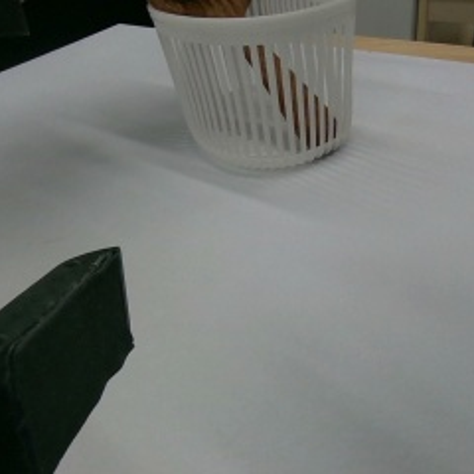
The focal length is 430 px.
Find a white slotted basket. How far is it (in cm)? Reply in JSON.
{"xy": [259, 66], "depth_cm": 23.0}
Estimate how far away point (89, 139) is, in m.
0.35
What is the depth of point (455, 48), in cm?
43.9
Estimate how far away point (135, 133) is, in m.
0.35
